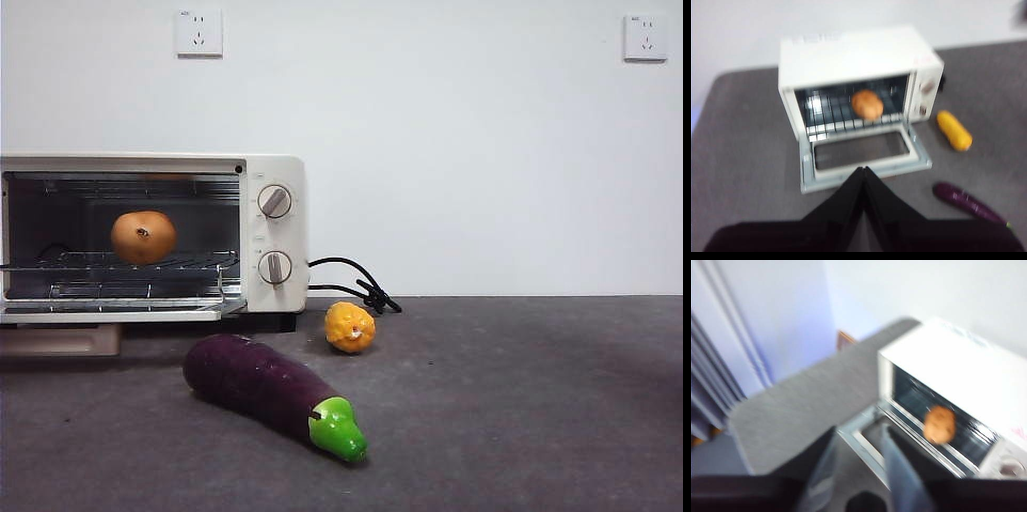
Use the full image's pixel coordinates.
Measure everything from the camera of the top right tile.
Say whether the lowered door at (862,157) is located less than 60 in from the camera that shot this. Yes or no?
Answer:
yes
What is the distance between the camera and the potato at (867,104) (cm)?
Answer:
It's about 53.8 cm away.
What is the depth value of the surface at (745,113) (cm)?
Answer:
It's roughly 71.9 cm from the lens.
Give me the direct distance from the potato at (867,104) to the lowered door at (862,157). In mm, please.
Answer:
Approximately 149 mm.
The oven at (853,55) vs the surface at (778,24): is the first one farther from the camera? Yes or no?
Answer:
no
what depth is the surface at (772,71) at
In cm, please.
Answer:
I'd estimate 86.4 cm.
